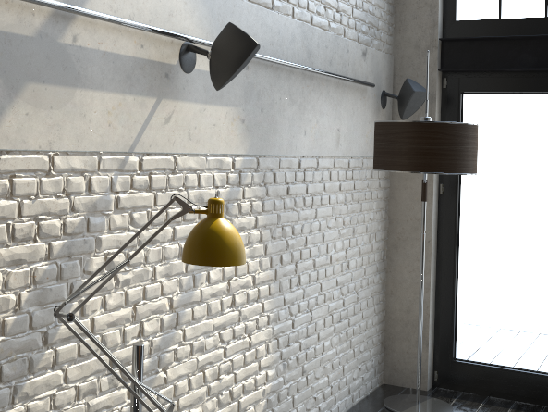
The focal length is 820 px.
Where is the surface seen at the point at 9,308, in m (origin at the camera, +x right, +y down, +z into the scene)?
(-0.88, 0.34, 2.72)

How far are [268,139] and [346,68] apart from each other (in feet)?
4.06

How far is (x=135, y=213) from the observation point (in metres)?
3.34

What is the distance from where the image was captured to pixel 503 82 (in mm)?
6091

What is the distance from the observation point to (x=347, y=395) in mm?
5745

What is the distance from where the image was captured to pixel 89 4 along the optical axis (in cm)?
296

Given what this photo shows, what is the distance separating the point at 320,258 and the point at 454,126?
1330 mm

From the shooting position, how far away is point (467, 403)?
20.0 ft

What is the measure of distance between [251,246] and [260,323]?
17.1 inches

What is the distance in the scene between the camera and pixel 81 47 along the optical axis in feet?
9.65

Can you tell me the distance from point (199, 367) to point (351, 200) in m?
2.09

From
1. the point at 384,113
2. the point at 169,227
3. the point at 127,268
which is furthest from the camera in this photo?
the point at 384,113

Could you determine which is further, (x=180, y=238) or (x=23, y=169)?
(x=180, y=238)

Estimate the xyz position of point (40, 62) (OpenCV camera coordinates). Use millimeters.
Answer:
(-805, -491, 2749)

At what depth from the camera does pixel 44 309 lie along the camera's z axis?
2885 mm

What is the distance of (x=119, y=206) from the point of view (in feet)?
10.6

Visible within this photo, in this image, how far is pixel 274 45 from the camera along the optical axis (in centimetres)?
440

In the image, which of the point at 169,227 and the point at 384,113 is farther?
the point at 384,113

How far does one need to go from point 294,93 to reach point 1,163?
7.66 ft

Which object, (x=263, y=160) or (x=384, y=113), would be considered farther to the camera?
(x=384, y=113)

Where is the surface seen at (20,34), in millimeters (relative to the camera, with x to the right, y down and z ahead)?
(-846, -569, 2653)

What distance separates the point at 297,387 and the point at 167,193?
6.26 ft

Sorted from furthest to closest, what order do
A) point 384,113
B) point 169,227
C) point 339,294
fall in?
point 384,113 > point 339,294 > point 169,227
